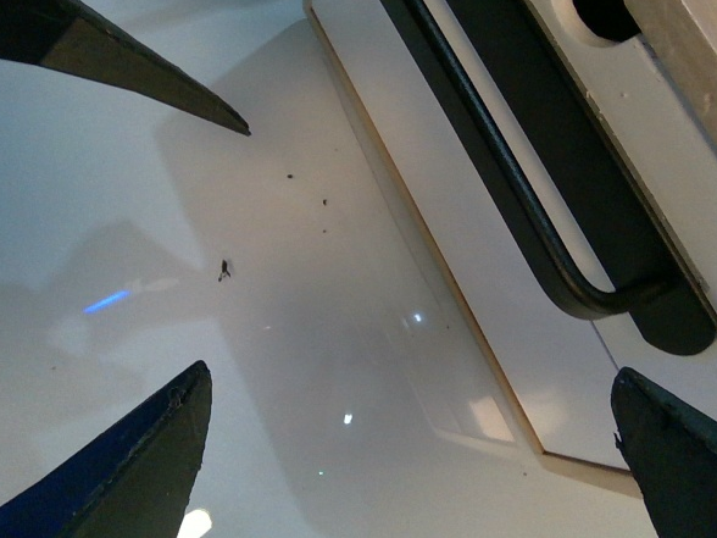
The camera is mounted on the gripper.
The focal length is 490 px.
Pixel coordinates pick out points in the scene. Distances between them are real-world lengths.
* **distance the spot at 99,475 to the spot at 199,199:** 25 cm
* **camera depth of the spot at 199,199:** 30 cm
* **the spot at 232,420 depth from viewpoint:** 28 cm
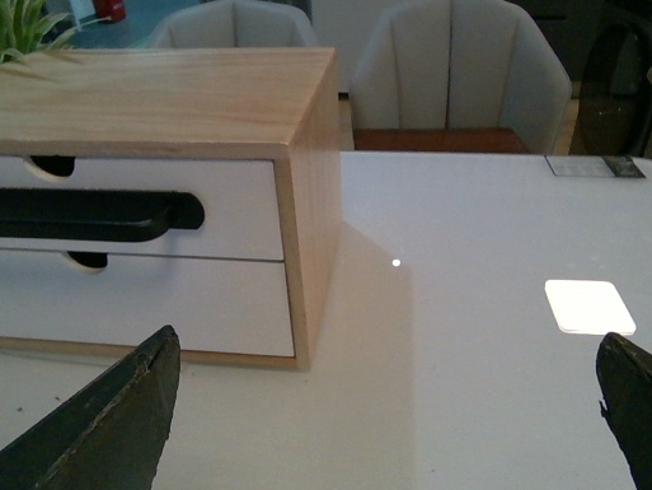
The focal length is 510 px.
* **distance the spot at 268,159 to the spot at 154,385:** 25 cm
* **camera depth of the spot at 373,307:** 52 cm
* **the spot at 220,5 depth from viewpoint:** 120 cm
